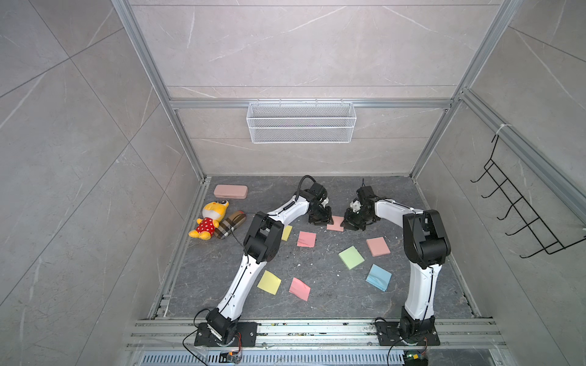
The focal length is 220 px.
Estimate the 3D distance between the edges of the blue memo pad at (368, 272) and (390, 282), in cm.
8.6
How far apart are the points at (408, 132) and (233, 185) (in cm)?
92.2
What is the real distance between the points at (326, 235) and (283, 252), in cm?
20.7
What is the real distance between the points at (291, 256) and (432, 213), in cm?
55.8
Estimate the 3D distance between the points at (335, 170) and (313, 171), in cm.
12.2
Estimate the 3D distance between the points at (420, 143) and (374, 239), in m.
0.554
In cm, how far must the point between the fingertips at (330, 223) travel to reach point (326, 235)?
5.8
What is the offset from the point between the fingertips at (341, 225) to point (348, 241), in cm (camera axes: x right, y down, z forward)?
2.0, 6.2, -4.2
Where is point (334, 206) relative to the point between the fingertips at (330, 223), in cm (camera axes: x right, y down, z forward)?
2.7, -7.3, 7.2
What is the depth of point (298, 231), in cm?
100.8
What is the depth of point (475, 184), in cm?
85.2
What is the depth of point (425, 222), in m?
0.609
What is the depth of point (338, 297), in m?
0.834
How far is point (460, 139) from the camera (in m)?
0.944
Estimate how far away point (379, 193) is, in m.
1.163
